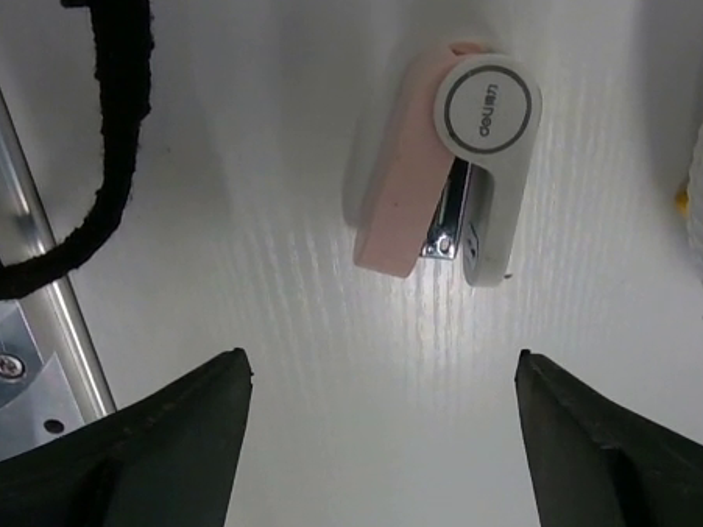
Out of the spot at pixel x=555, y=468 and the spot at pixel x=424, y=198, closest to the camera is the spot at pixel x=555, y=468.
The depth of the spot at pixel x=522, y=102 is 0.142 meters.
The straight-line distance between the spot at pixel x=555, y=468 and the spot at pixel x=561, y=89 is 0.105 meters.
The distance separating the spot at pixel x=259, y=60 and the spot at pixel x=443, y=409 is roughly 0.132 meters.
